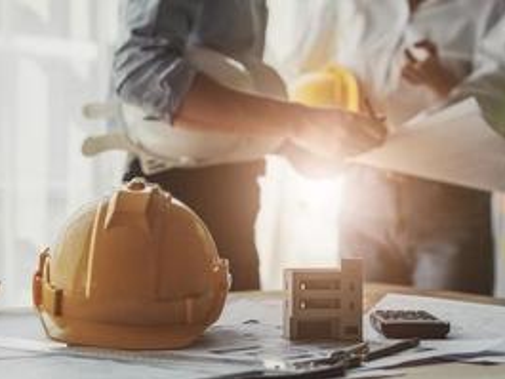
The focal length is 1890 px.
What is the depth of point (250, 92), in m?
3.261
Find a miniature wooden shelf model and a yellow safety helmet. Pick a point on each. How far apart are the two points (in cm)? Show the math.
Miniature wooden shelf model: pixel (324, 301), depth ≈ 251.1 cm
Yellow safety helmet: pixel (132, 273), depth ≈ 239.0 cm
Gap in the image plane ≈ 24.7 cm
Depth gap = 251.1 - 239.0 = 12.1 cm
Distance = √(gap in the image plane² + depth gap²) = √(24.7² + 12.1²) = 27.5 cm
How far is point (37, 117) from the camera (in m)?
4.050
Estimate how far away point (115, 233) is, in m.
2.401
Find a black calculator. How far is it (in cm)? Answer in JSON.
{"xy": [408, 324], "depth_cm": 252.3}
